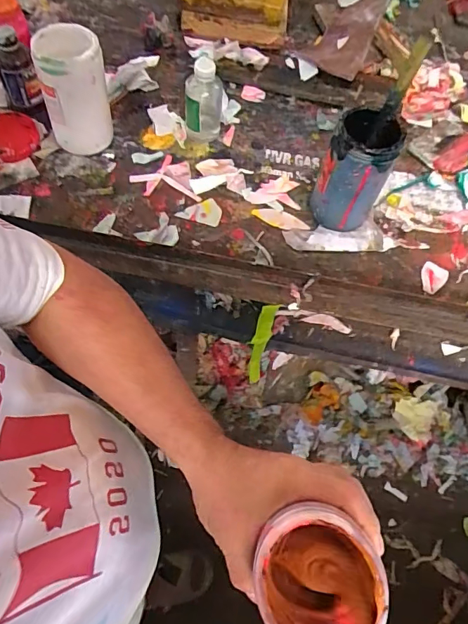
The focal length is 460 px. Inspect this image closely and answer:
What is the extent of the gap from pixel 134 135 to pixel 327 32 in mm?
506

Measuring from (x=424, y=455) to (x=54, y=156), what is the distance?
4.694 ft

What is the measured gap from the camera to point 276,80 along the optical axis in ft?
2.931

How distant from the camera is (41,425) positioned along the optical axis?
1.251ft

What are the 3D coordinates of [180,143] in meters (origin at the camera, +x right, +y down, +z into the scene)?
(-0.094, -0.296, 0.801)

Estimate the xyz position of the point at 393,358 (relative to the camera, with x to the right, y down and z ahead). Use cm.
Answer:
(28.0, 8.2, 80.5)

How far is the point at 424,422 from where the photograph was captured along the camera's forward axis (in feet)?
5.147

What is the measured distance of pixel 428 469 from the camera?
60.20 inches

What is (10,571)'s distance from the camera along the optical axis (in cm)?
28.8

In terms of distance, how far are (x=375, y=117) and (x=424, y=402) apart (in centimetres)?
119.6

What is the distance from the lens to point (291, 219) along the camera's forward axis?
29.65 inches

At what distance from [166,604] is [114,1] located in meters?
1.526

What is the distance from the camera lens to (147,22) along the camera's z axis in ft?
3.053

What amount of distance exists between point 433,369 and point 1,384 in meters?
0.717

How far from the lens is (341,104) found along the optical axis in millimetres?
889

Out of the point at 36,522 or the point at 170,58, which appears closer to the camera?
the point at 36,522

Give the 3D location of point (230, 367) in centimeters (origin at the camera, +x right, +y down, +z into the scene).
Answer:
(-1.3, 18.6, 152.1)

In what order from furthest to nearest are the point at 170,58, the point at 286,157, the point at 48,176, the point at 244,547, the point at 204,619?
the point at 204,619 > the point at 170,58 > the point at 286,157 > the point at 48,176 > the point at 244,547

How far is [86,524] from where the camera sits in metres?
0.368

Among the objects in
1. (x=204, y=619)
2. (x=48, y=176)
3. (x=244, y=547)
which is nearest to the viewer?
(x=244, y=547)

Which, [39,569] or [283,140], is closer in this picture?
[39,569]

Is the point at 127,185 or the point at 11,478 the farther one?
the point at 127,185

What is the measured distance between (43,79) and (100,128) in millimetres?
110
